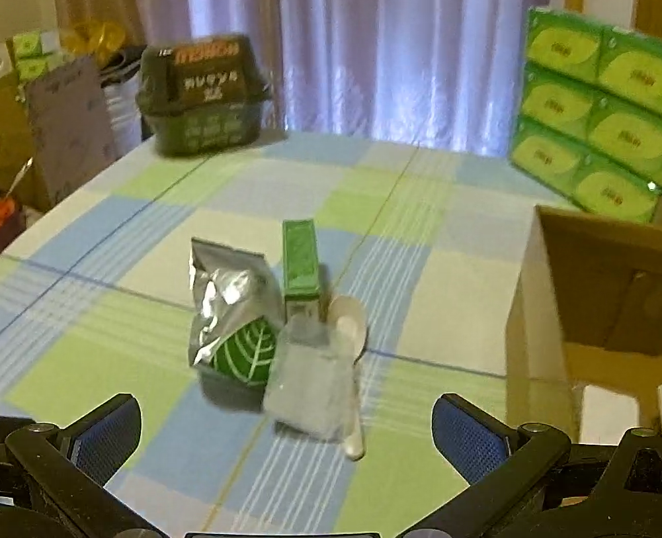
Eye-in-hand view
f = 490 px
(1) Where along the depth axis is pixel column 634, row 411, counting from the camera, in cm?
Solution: The camera is 30.2 cm from pixel column 634, row 411.
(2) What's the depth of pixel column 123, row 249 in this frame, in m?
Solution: Approximately 0.529 m.
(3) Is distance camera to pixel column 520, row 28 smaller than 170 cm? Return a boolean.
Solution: True
